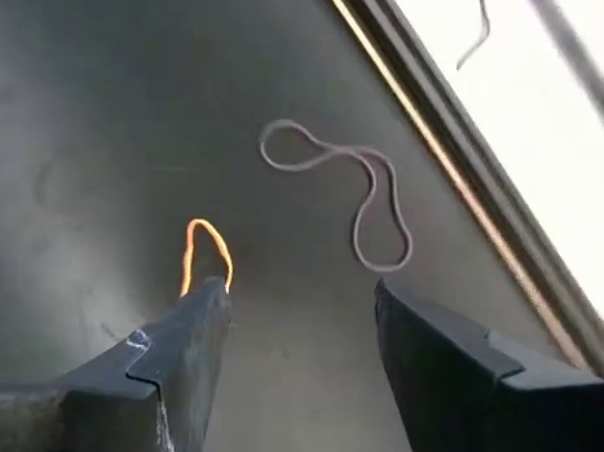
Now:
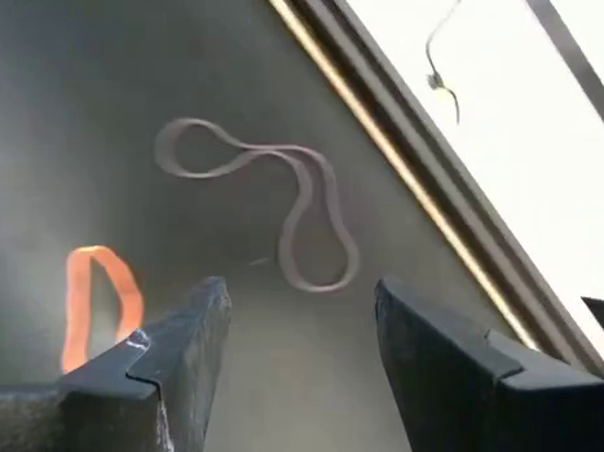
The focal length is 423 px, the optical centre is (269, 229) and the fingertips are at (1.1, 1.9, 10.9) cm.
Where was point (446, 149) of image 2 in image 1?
[486, 148]
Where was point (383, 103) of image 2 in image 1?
[433, 104]
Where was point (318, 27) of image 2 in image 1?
[375, 29]
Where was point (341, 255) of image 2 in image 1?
[402, 240]
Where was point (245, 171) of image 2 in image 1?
[326, 166]
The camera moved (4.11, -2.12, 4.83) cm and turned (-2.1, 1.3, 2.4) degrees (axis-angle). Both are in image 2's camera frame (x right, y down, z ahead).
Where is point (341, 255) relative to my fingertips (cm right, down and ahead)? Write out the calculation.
Match in image 1: (402, 240)
Lens distortion: small
With the camera's turn undone = (402, 240) rotated by (2.1, -1.3, -2.4) degrees = (392, 219)
Disparity in x = 392 − 341 = 51 px
Pixels from centre = 392 − 269 = 123 px
Depth = (focal length × move right − pixels from centre × move ahead) / disparity = (423 × 4.11 − 123 × 4.83) / 51 = (1738.53 − 594.09) / 51 = 1144.44 / 51 = 22.4 cm
Right of the camera = (x − centre x) × depth / focal length = (341 − 269) × 22.4 / 423 = 3.8 cm
Down from the camera = (y − centre y) × depth / focal length = (255 − 229) × 22.4 / 423 = 1.4 cm
From the fingertips = (right, down, depth) − fingertips = (3.8, 1.4, 22.4) − (1.1, 1.9, 10.9) = (2.7, -0.5, 11.5) cm
Is that point where the fingertips would close? no
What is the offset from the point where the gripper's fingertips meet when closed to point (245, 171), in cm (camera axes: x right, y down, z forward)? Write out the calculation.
Match in image 1: (326, 166)
Lens distortion: small
With the camera's turn undone = (326, 166) rotated by (2.1, -1.3, -2.4) degrees = (314, 148)
Disparity in x = 314 − 245 = 69 px
Pixels from centre = 314 − 269 = 45 px
Depth = (focal length × move right − pixels from centre × move ahead) / disparity = (423 × 4.11 − 45 × 4.83) / 69 = (1738.53 − 217.35) / 69 = 1521.18 / 69 = 22.0 cm
Right of the camera = (x − centre x) × depth / focal length = (245 − 269) × 22.0 / 423 = -1.2 cm
Down from the camera = (y − centre y) × depth / focal length = (171 − 229) × 22.0 / 423 = -3.0 cm
From the fingertips = (right, down, depth) − fingertips = (-1.2, -3.0, 22.0) − (1.1, 1.9, 10.9) = (-2.3, -4.9, 11.1) cm
Is that point where the fingertips would close? no
